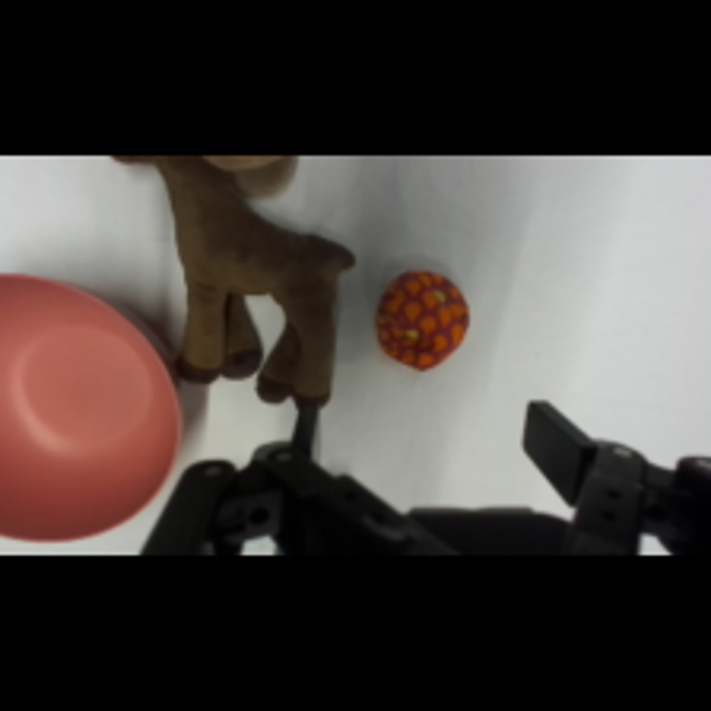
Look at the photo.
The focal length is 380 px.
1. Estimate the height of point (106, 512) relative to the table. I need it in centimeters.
4.5 centimetres.
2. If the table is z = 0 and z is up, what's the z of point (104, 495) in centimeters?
2.9 centimetres.
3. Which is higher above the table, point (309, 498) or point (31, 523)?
Point (309, 498).
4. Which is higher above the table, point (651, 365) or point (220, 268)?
Point (220, 268).
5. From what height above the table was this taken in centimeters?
29.5 centimetres.
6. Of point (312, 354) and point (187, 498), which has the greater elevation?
Point (187, 498).
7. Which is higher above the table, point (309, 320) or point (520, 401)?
Point (309, 320).
